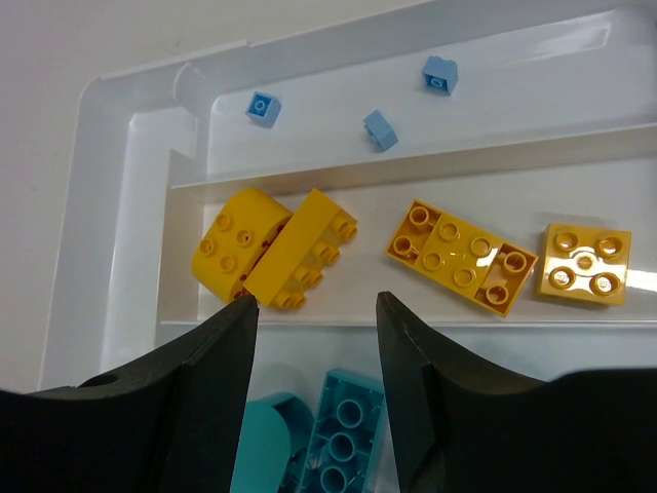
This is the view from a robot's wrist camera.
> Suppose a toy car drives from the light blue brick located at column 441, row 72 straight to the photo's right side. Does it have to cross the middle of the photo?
No.
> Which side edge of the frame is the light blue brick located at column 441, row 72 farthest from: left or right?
Left.
